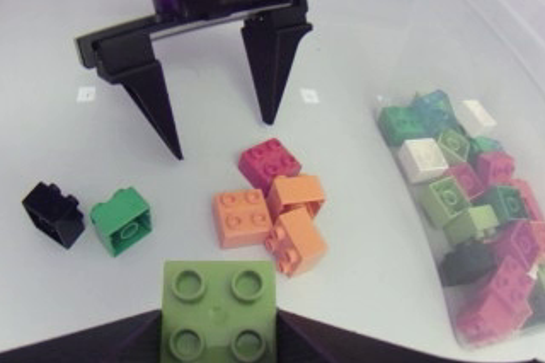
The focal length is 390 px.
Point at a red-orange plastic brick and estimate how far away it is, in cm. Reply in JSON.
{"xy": [297, 193], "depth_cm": 24.0}
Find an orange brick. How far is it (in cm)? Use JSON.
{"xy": [240, 212], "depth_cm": 24.3}
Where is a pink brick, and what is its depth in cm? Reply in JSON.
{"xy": [266, 161], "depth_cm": 26.6}
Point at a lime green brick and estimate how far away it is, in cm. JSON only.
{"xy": [217, 339], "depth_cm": 9.5}
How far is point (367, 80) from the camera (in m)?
0.37
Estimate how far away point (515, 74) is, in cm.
15.2
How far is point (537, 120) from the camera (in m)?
0.14
